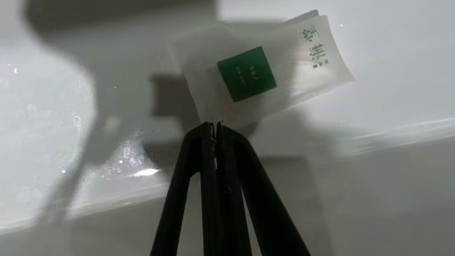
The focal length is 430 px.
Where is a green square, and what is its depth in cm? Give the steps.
Location: (260, 70)
Endpoints: (225, 83), (269, 66)
Apparent span = sqrt((269 - 225)^2 + (83 - 66)^2) = 47 px
Physical span ≈ 2.8 cm
Distance = focal length * physical span / apparent span = 430 * 2.8 / 47 = 25.6 cm
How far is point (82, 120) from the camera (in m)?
0.27
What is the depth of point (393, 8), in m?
0.26
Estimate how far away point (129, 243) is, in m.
0.27
